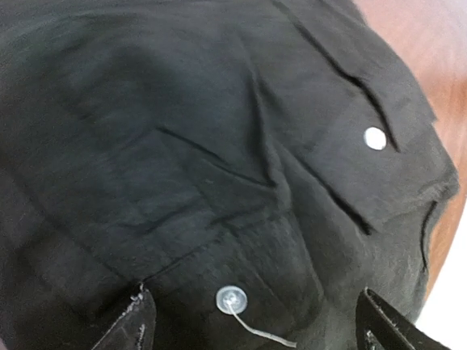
From the camera's point of view, which way should the gripper move to get away from the white button at (376, 140), right or left? left
If you stood in front of the camera looking at it, would the white button at (376, 140) be on your left? yes
